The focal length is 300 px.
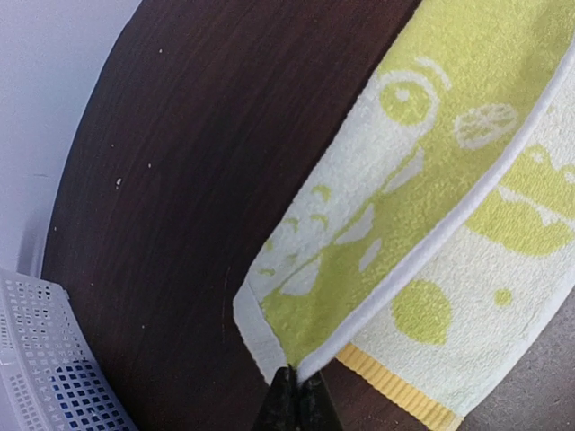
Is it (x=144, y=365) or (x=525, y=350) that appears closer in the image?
(x=525, y=350)

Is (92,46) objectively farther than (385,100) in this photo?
Yes

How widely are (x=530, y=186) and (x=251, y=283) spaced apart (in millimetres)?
165

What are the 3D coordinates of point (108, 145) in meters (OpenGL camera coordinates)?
(-0.205, 0.086, -0.281)

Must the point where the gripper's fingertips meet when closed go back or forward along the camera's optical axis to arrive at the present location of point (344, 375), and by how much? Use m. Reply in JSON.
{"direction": "forward", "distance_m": 0.062}

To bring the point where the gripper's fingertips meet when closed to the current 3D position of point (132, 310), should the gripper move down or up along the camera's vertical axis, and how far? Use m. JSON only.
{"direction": "down", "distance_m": 0.027}

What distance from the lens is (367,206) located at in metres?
0.149

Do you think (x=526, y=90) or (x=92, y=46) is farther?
(x=92, y=46)

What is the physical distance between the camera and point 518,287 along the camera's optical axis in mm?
115

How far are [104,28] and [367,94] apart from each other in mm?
363

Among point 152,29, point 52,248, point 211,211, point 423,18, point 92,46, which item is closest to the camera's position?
point 423,18

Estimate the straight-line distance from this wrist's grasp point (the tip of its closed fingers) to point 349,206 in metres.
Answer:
0.092

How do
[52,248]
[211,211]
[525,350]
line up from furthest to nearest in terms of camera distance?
[52,248] > [211,211] > [525,350]

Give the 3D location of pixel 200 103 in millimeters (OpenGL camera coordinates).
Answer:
(-73, 94, -214)

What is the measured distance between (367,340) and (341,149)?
4.07 inches

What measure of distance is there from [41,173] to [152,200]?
269 mm

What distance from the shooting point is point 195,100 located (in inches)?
8.55

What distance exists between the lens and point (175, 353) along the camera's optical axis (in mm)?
219

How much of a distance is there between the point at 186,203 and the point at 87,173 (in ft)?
0.648

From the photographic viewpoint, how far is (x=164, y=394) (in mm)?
227

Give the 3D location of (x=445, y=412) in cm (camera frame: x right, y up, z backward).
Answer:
(8.0, -10.0, -12.6)

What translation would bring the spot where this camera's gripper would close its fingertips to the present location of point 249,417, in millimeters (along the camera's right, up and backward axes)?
(-34, -84, -91)

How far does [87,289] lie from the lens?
296mm

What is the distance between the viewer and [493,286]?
122 millimetres

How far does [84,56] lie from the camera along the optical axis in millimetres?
284

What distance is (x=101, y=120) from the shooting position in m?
0.297

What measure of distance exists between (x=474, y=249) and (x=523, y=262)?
0.086ft
